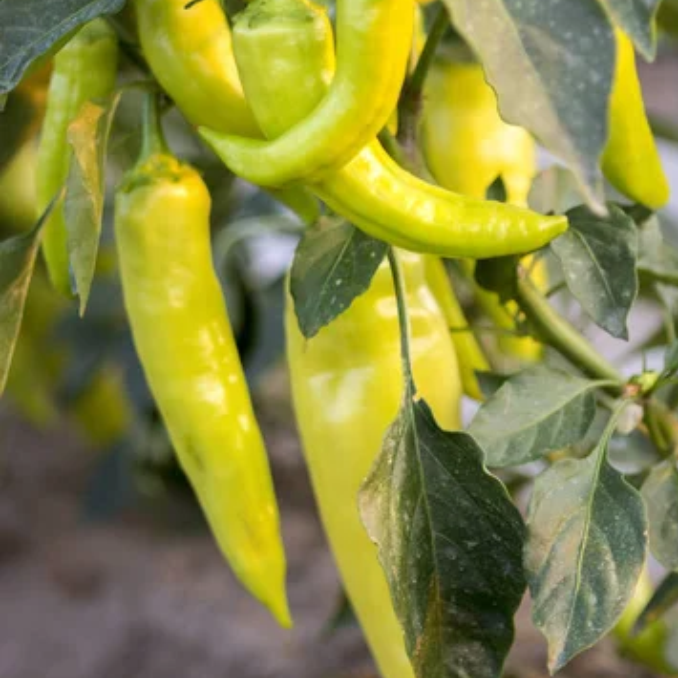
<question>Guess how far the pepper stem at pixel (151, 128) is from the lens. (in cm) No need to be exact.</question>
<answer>55 centimetres</answer>
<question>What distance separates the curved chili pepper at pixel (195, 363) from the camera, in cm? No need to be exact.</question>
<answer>54 centimetres</answer>
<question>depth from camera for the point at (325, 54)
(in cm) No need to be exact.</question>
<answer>46 centimetres</answer>
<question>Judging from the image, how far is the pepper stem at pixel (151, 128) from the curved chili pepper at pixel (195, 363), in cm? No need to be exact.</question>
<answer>7 centimetres</answer>
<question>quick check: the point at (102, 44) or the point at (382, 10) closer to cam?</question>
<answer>the point at (382, 10)</answer>
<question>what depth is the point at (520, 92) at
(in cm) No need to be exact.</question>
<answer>41 centimetres</answer>
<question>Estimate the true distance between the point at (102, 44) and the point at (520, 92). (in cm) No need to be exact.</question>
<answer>17 centimetres</answer>
